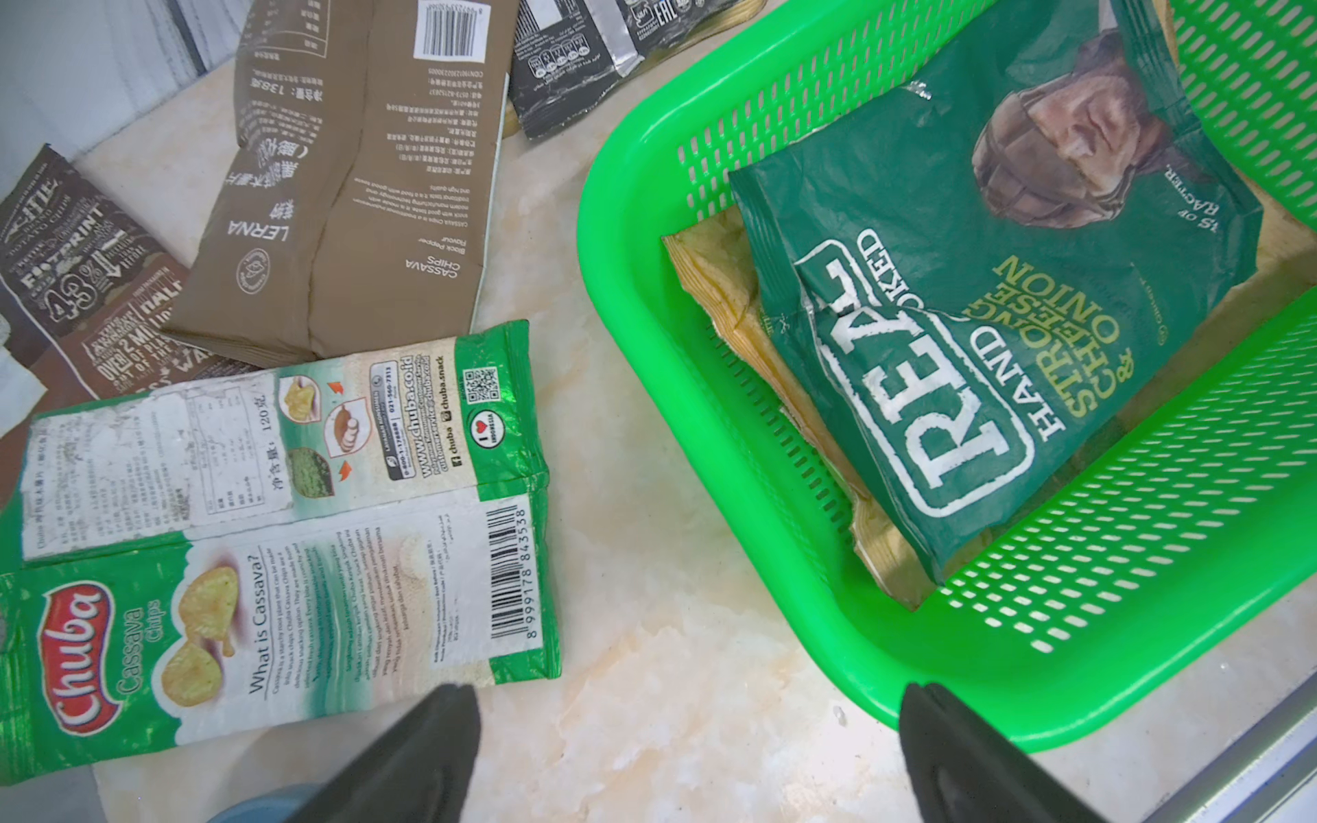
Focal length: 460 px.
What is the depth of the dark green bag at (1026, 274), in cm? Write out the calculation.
Physical size ≈ 17.4 cm
Opposite edges: (904, 86), (1115, 411)
Apparent size = √((1115 − 904)² + (411 − 86)²) = 387 px
Depth = focal length × physical size ÷ apparent size = 460 × 17.4 ÷ 387 = 20.7 cm
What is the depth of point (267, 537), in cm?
24.2
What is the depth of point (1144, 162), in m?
0.22
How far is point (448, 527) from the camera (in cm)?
24.7
